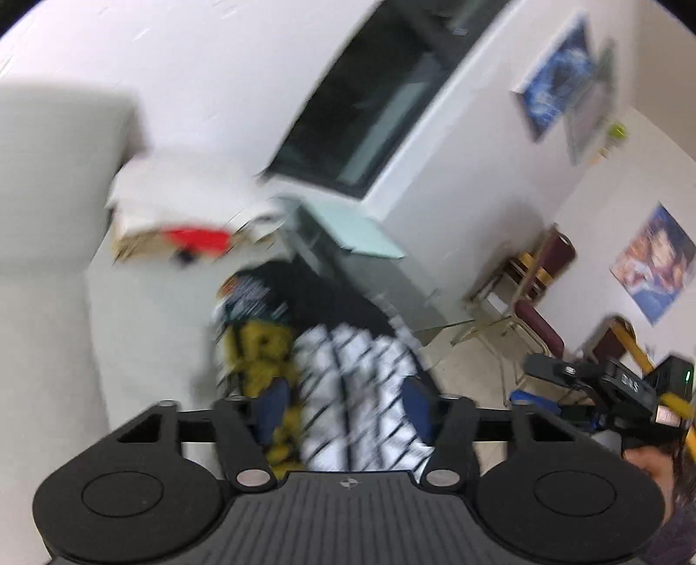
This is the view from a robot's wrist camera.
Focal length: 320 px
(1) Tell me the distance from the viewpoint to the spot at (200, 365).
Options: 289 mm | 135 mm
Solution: 289 mm
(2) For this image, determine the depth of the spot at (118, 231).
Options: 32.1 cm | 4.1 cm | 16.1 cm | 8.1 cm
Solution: 32.1 cm
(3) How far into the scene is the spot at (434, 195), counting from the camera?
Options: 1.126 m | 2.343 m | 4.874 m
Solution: 1.126 m
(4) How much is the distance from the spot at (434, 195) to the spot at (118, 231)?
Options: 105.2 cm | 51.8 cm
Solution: 105.2 cm
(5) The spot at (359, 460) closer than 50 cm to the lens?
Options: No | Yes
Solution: Yes
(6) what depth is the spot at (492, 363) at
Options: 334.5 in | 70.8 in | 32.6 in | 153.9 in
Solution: 70.8 in
